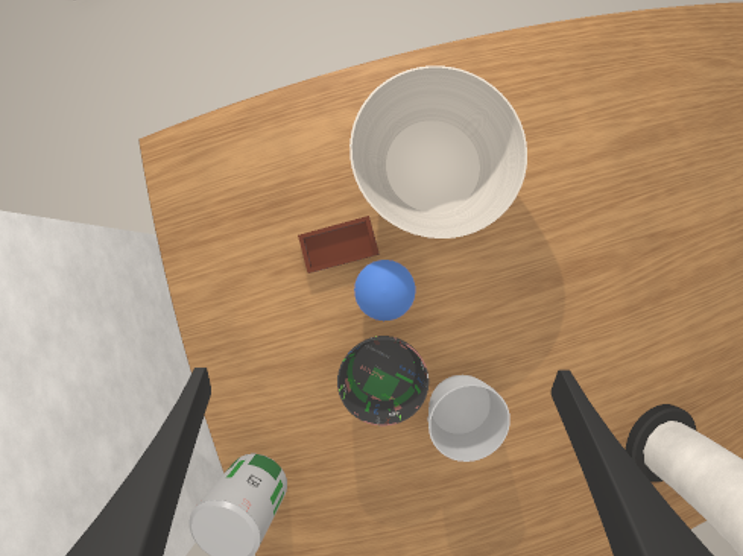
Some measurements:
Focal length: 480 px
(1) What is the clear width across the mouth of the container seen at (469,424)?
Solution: About 71mm.
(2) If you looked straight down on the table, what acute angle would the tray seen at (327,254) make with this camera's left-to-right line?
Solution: About 15 deg.
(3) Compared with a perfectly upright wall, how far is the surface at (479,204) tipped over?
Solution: About 27 deg.
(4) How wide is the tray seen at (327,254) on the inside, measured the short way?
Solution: About 30mm.
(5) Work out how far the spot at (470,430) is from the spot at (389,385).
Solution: About 97mm.
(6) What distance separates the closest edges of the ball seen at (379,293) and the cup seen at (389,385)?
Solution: About 14mm.
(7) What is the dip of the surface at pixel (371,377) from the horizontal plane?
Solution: About 0 deg.
